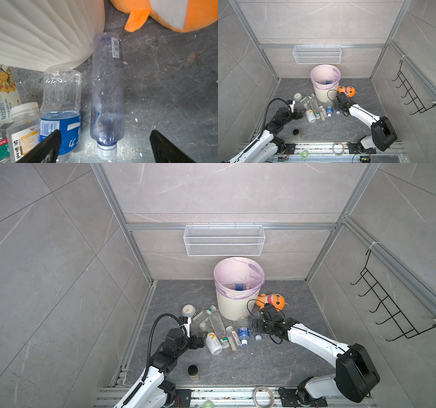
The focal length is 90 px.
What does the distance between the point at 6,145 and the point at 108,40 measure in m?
0.246

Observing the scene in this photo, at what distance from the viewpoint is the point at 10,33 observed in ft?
0.237

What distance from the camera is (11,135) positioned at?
139 millimetres

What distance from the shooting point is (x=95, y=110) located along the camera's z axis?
0.139m

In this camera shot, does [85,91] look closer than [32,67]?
No

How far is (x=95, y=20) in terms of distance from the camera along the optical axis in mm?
147

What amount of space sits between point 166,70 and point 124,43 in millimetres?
95

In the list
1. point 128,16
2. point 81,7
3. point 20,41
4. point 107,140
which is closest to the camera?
point 20,41

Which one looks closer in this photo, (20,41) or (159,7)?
(20,41)

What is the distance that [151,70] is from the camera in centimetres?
17.9

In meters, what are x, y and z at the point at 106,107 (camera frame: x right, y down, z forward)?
(-0.004, 0.036, 0.137)

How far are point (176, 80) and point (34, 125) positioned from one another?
262 mm

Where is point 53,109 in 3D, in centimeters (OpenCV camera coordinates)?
(-8.2, 3.9, 13.3)

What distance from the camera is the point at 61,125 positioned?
129 mm

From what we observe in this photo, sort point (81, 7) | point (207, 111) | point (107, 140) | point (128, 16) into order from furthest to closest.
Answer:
point (128, 16)
point (207, 111)
point (107, 140)
point (81, 7)

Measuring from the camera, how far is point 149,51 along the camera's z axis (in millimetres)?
183

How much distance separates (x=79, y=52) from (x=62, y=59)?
31 millimetres

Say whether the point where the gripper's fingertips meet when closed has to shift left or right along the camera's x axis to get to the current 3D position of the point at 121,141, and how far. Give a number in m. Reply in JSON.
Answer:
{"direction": "right", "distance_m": 0.028}

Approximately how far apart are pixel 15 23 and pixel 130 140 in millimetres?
211

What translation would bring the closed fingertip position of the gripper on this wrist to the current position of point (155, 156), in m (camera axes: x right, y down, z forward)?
(0.047, 0.014, -0.009)

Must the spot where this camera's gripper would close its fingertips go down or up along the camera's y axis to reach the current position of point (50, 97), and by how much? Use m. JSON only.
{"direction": "up", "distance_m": 0.028}

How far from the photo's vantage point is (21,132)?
5.56 inches

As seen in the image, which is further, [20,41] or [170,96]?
[170,96]

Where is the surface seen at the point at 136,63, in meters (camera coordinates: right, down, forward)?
(0.053, -0.033, 0.184)

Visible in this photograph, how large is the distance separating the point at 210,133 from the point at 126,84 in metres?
0.156

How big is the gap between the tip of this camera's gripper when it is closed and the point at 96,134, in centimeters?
4.7

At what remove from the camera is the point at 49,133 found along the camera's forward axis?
0.410 ft
